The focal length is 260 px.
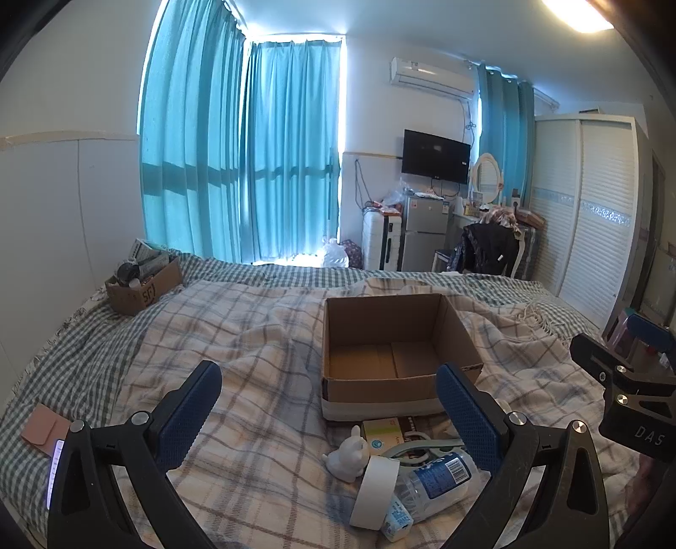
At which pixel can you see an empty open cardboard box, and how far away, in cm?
(393, 351), 47.6 cm

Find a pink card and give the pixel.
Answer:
(44, 431)

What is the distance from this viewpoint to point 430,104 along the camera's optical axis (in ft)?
6.301

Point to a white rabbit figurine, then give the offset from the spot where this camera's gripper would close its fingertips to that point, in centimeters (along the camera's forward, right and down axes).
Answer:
(349, 458), offset (12.4, 2.5, 16.2)

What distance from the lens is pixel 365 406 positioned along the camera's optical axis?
31.3 centimetres

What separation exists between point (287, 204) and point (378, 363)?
7.457 ft

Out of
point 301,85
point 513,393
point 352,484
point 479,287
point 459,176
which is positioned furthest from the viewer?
point 459,176

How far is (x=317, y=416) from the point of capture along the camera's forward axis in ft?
1.101

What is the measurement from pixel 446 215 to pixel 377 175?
746 mm

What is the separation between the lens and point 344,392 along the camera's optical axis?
11.88 inches

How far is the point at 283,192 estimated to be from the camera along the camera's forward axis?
94.27 inches

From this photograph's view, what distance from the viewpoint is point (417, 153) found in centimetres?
210.0

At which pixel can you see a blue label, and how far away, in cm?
(440, 473), 19.5 cm

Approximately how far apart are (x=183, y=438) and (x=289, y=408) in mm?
307

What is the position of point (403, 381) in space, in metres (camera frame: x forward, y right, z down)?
(0.294, 0.092, 0.113)

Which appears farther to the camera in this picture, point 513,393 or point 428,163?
point 428,163

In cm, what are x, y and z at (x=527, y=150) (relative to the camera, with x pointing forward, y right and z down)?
(196.5, 225.3, -156.3)

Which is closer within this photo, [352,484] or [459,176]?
[352,484]

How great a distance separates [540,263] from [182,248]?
324.0 cm

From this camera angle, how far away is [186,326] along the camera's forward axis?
1.450 feet

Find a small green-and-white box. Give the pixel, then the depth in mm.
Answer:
[382, 431], 306 mm

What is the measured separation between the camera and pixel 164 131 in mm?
884
